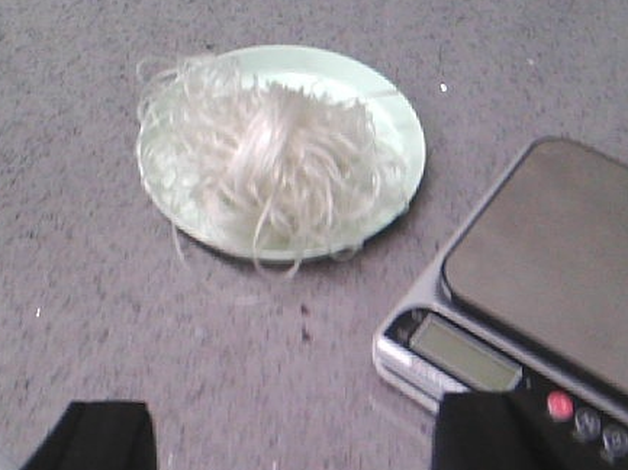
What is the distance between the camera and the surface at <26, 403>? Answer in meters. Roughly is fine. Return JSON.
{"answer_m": 0.37}
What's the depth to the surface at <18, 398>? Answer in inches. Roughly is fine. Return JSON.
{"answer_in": 15}
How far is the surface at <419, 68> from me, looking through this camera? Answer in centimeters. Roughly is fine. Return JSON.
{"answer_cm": 54}
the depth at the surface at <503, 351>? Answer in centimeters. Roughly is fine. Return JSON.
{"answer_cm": 38}
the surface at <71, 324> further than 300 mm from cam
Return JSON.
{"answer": true}
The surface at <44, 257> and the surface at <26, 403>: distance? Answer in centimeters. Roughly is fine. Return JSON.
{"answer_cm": 9}
